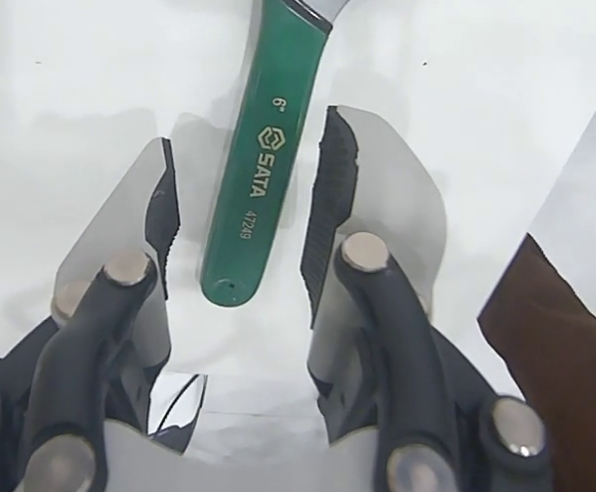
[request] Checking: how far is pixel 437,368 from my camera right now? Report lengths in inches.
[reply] Roughly 3.1 inches
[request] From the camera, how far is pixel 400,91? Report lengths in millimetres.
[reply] Roughly 136 millimetres
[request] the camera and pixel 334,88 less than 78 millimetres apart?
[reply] No
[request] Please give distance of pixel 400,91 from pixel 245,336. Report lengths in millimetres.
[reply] Roughly 114 millimetres
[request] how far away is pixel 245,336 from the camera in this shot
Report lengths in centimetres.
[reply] Roughly 19.8 centimetres
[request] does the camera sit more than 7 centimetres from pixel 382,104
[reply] Yes
